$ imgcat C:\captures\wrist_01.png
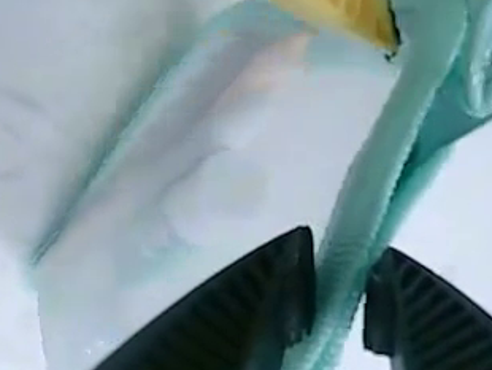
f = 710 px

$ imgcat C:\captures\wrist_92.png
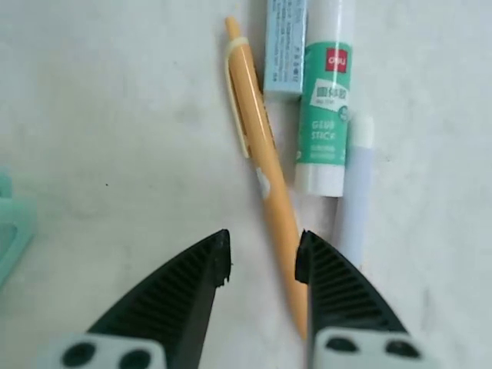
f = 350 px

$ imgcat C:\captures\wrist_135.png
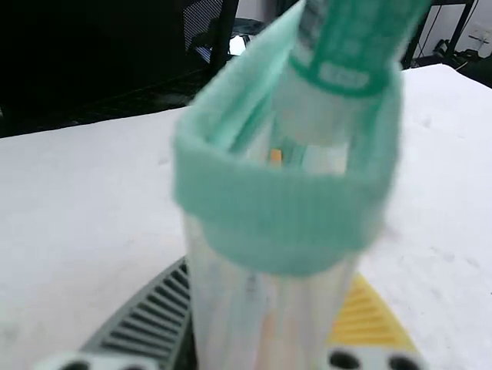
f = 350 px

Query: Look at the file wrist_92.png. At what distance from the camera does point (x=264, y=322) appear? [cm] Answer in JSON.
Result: {"answer_cm": 15.3}
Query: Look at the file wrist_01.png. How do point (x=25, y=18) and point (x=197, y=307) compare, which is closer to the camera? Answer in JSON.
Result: {"answer": "point (x=197, y=307)"}
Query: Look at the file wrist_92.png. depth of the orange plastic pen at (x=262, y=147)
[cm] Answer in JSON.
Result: {"answer_cm": 14.2}
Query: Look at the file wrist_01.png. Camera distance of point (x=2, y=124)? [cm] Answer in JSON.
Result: {"answer_cm": 27.8}
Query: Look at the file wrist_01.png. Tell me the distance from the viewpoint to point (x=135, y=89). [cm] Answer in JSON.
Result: {"answer_cm": 29.4}
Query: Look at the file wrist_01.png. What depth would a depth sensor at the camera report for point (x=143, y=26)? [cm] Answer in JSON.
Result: {"answer_cm": 28.6}
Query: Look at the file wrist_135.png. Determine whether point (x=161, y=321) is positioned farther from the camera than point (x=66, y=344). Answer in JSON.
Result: {"answer": false}
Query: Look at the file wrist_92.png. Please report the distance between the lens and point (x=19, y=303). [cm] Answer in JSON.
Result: {"answer_cm": 15.0}
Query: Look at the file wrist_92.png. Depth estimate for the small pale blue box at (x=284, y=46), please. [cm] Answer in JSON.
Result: {"answer_cm": 13.4}
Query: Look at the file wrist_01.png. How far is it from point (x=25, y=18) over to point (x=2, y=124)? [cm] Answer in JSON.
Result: {"answer_cm": 4.0}
